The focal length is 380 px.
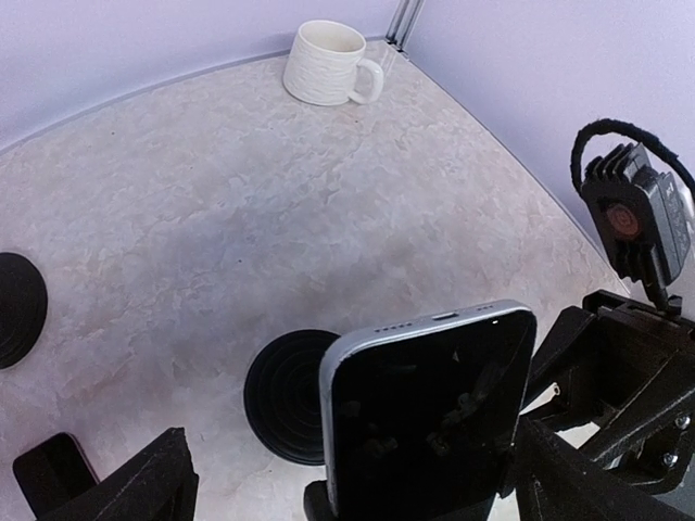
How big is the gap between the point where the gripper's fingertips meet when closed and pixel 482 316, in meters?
0.050

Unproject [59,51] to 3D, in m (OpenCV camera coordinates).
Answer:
(-0.340, -0.247, 0.313)

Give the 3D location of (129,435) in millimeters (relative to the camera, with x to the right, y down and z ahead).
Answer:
(-170, 136, 243)

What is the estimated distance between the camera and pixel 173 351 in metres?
0.287

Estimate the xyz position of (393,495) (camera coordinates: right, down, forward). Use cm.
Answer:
(1.4, 7.1, 10.1)

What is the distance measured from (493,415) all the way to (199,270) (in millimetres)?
287

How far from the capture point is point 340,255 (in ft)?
1.225

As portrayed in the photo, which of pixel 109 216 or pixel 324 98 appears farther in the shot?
pixel 324 98

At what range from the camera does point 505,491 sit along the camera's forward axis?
0.118 meters

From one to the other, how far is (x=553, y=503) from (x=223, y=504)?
25.3cm

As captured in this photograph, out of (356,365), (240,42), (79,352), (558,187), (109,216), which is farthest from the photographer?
(558,187)

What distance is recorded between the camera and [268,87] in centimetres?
47.5

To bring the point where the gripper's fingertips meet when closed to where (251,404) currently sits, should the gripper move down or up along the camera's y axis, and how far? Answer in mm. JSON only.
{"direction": "down", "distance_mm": 60}

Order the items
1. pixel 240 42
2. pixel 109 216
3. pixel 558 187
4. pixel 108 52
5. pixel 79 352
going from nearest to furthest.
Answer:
pixel 79 352 < pixel 109 216 < pixel 108 52 < pixel 240 42 < pixel 558 187

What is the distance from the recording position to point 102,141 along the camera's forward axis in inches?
14.42

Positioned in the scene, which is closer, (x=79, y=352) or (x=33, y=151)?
(x=79, y=352)

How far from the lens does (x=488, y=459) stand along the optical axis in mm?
109

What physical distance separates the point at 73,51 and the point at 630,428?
0.574 meters

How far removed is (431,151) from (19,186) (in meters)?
0.514

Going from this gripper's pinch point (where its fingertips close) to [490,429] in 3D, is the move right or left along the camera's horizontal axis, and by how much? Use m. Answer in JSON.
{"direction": "right", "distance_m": 0.043}

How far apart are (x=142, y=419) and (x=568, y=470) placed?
29.1cm

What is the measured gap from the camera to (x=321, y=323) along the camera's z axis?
13.15 inches

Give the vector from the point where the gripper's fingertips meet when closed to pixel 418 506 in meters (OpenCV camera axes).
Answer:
(0.022, 0.029, 0.012)

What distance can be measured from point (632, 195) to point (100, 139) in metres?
0.482

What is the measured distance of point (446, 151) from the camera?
49.9 centimetres

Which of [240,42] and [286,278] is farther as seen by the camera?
[240,42]

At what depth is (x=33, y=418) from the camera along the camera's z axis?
22.0cm
